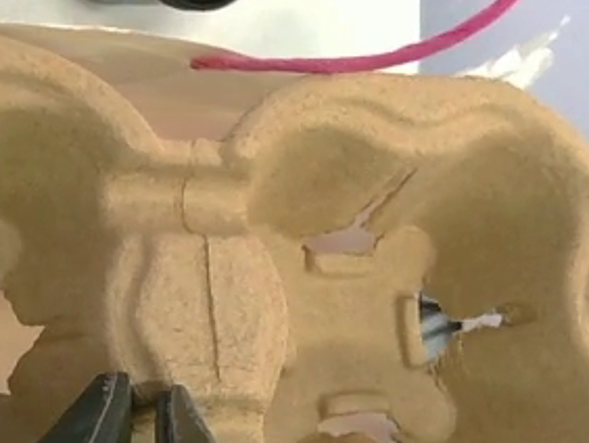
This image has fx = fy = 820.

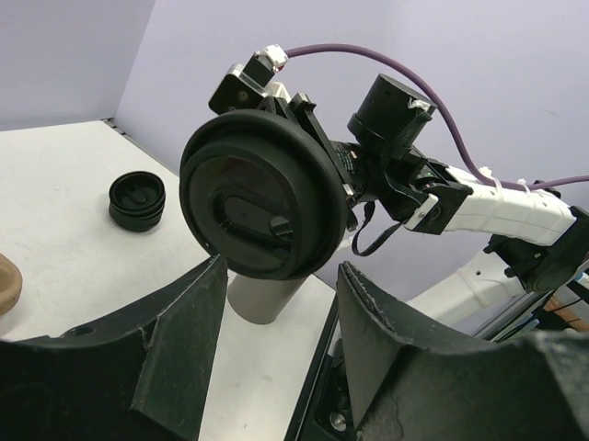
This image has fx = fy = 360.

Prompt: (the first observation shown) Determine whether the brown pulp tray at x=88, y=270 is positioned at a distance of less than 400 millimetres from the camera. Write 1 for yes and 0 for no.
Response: 1

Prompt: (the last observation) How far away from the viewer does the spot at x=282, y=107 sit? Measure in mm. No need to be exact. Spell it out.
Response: two hundred sixty-two millimetres

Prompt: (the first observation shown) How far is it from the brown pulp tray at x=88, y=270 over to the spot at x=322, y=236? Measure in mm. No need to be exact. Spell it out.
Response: seventy-three millimetres

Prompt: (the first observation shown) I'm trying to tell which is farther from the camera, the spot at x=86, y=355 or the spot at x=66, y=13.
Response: the spot at x=66, y=13

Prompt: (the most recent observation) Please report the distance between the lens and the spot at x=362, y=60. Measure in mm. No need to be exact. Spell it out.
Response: seven hundred nine millimetres

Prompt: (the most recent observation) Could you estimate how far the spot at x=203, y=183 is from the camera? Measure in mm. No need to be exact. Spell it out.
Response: two hundred forty-three millimetres

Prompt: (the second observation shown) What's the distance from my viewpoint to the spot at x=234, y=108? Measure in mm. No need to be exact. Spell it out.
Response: three hundred one millimetres

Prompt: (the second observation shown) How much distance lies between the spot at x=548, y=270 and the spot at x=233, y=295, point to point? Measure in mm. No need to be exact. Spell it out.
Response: four hundred sixty-seven millimetres

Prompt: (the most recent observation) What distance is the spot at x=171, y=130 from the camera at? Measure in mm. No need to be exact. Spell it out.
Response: nine hundred four millimetres

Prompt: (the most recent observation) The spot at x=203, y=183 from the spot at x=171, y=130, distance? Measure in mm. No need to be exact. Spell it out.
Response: seven hundred thirty-five millimetres

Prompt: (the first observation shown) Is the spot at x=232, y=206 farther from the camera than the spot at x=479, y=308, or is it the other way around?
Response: the spot at x=479, y=308

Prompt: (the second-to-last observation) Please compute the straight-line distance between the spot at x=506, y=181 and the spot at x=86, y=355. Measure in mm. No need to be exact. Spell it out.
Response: one hundred thirteen millimetres

